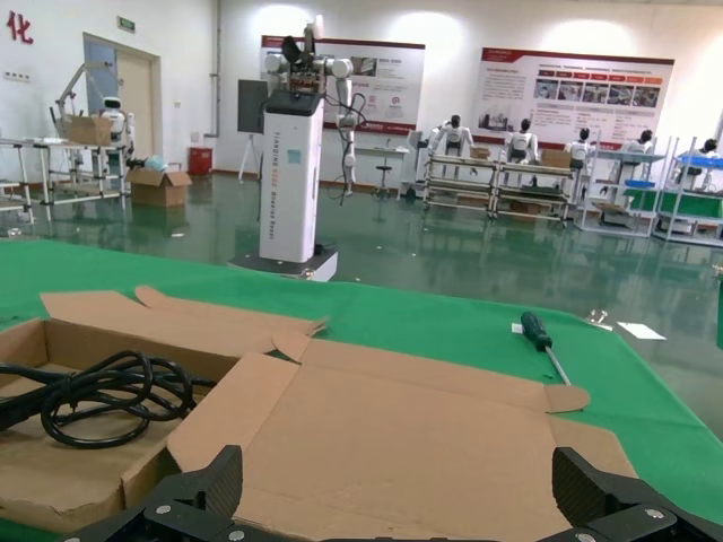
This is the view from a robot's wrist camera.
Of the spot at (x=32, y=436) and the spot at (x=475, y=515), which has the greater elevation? the spot at (x=475, y=515)
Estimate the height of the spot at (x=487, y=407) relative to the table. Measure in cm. 5.3 cm
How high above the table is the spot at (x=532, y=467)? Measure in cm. 4.9 cm
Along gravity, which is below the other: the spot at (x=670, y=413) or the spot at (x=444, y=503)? the spot at (x=670, y=413)
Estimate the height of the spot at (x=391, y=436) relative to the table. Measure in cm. 4.9 cm
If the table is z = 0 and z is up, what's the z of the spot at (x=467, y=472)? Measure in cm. 4.9 cm
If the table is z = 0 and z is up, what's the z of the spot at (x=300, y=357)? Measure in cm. 5.5 cm
